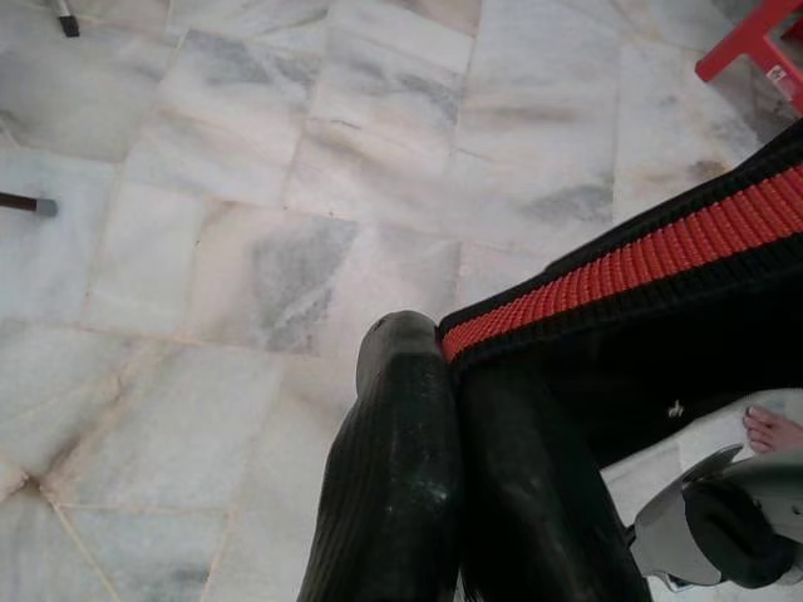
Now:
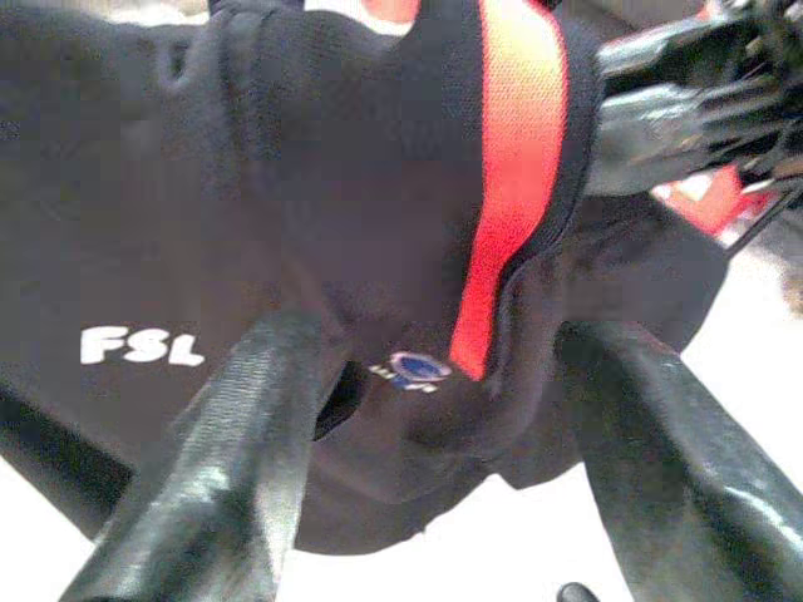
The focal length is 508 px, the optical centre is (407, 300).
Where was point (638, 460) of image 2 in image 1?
on the gripper
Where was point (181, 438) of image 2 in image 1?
on the gripper
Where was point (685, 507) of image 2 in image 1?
on the gripper
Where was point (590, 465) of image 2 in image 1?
on the gripper
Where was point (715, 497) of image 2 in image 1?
on the gripper
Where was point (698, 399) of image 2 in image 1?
on the gripper
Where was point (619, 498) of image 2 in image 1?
on the gripper
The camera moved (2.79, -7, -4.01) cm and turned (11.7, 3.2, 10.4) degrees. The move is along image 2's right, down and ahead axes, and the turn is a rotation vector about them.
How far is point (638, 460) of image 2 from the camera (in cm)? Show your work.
In image 1: it moves with the camera, so can't triangulate
Estimated depth ≈ 6.8 cm
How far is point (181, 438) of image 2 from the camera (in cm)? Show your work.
In image 1: it moves with the camera, so can't triangulate
Estimated depth ≈ 5.9 cm
